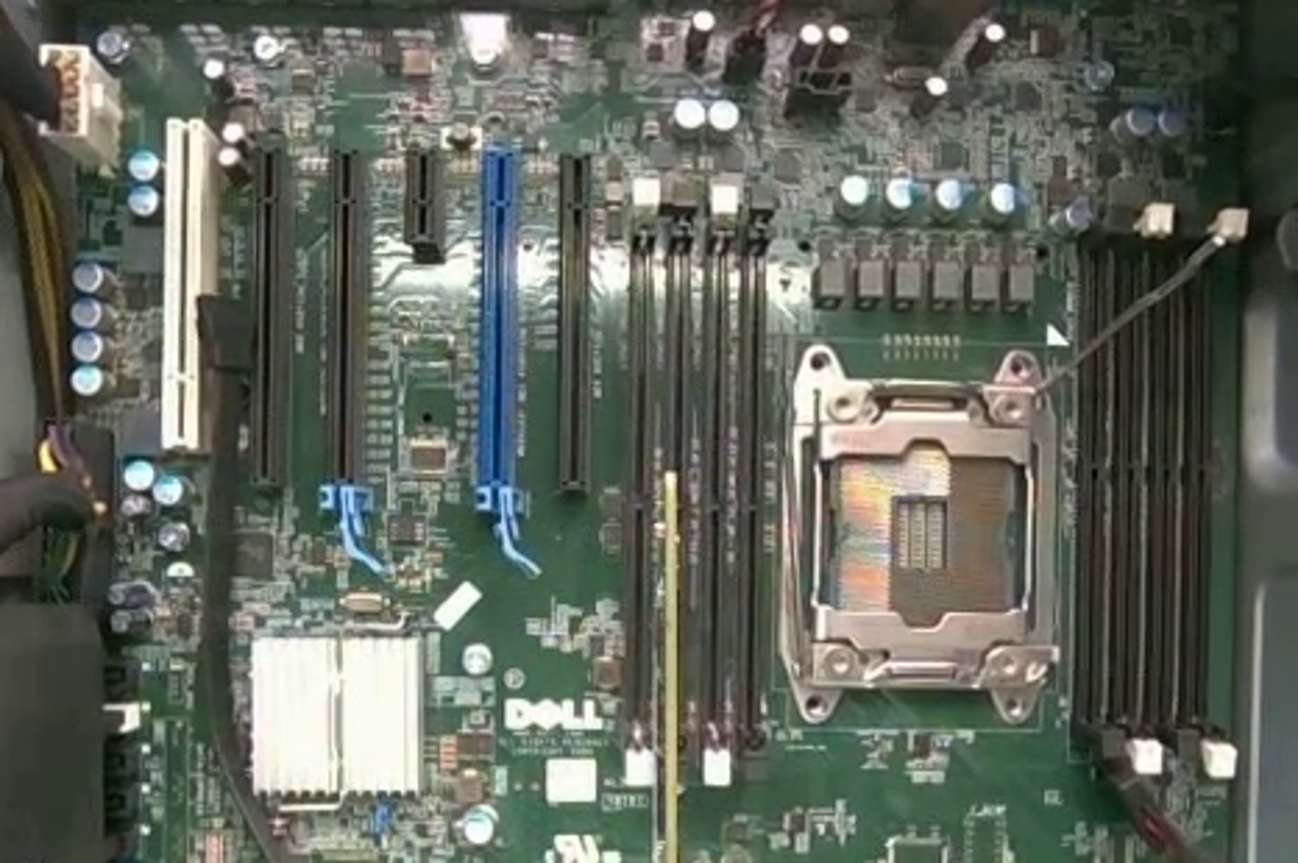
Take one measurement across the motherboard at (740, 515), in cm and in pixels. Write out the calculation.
True span ≈ 30.5 cm
Opposite edges: (121, 515), (1229, 515)
Apparent span = 1229 − 121 = 1108 px
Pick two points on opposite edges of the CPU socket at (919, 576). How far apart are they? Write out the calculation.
True span ≈ 8.5 cm
Opposite edges: (919, 379), (919, 689)
Apparent span = 689 − 379 = 310 px
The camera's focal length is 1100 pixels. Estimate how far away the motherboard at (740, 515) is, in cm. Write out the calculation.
Depth = focal length × true span ÷ apparent span = 1100 × 30.5 ÷ 1108 = 30.3 cm
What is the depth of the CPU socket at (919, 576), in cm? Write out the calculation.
Depth = focal length × true span ÷ apparent span = 1100 × 8.5 ÷ 310 = 30.2 cm
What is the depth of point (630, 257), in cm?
29.8
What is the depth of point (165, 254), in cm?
28.3
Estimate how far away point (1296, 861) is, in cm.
28.5
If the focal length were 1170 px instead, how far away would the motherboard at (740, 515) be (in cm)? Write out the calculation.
Depth = focal length × true span ÷ apparent span = 1170 × 30.5 ÷ 1108 = 32.2 cm
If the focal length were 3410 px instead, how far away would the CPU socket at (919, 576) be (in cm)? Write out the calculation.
Depth = focal length × true span ÷ apparent span = 3410 × 8.5 ÷ 310 = 93.5 cm
